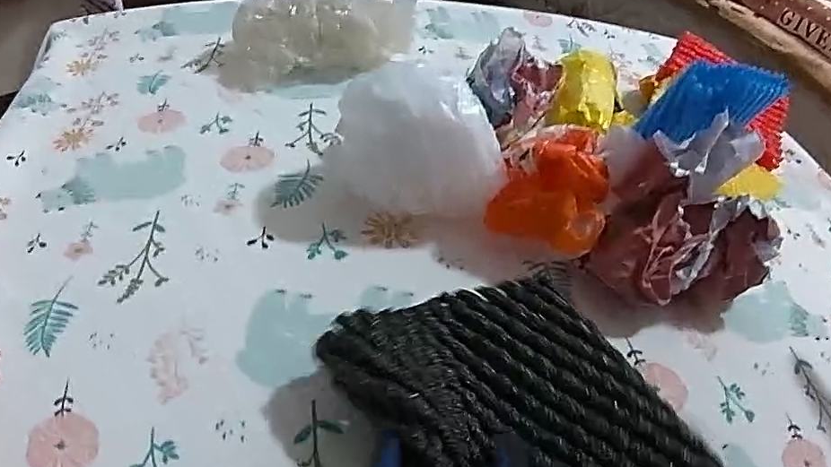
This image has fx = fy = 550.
Is the white plastic bag near (415, 145)'s width under 4 centimeters? Answer yes or no.
=> no
how far away is the white plastic bag near (415, 145) from the camera in this shot
Use centimeters.
=> 17.8
What's the distance to the yellow wrapper near (585, 100) from the camera position in centimeters?
=> 25.5
the depth at the orange bag near (555, 189) in centimeters?
=> 18.4
